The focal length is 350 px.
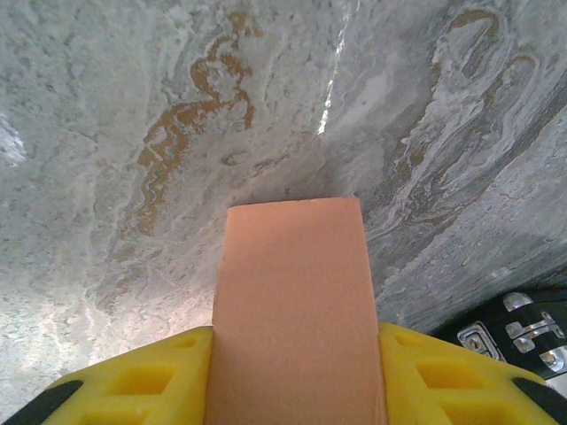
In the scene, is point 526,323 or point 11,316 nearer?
point 11,316

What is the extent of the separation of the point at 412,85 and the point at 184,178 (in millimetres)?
66

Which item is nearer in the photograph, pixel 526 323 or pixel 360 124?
pixel 360 124

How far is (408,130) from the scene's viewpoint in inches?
4.13

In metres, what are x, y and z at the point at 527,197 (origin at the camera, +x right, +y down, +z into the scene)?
(0.115, -0.007, 0.165)

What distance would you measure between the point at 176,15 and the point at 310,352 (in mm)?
75

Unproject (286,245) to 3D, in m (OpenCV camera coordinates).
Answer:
(0.000, 0.009, 0.094)

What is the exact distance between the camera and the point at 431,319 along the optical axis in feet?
0.975

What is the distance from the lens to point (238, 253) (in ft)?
0.310

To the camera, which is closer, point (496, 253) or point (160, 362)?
point (160, 362)

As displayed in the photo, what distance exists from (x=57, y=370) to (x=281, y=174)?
0.154m

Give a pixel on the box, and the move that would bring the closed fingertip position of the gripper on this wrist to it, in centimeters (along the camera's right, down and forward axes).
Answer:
(292, 309), offset (0.0, -1.1, -0.7)

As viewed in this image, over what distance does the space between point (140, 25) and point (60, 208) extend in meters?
0.054

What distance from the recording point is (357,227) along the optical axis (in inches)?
3.77

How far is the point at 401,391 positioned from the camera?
0.228 feet

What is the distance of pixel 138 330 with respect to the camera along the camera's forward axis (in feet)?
0.520

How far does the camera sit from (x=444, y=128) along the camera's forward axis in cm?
10.9

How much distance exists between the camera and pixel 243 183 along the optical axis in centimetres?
10.3
